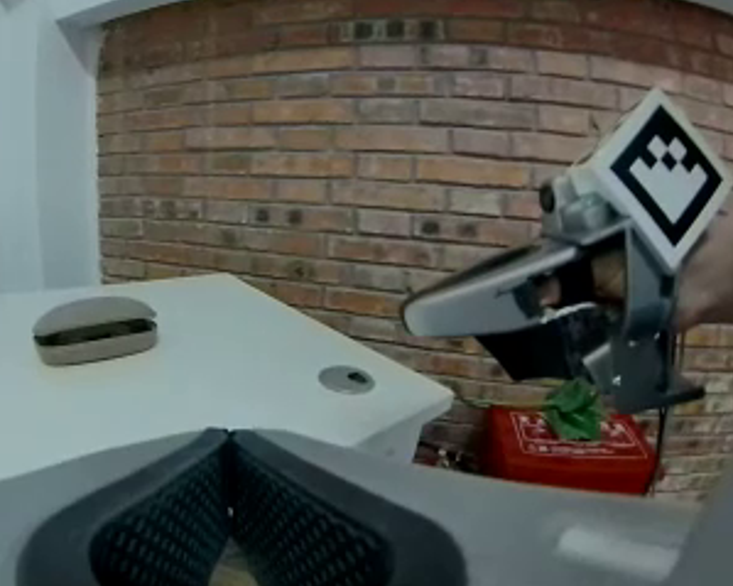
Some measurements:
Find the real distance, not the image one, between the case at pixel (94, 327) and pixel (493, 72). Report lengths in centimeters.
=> 85.9
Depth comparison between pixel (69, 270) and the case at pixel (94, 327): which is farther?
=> pixel (69, 270)
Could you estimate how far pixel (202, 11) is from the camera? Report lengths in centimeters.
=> 68.5
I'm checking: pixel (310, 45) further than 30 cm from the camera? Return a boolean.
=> true
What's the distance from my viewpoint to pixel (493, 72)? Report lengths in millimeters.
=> 720
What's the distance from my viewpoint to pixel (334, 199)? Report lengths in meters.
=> 0.797
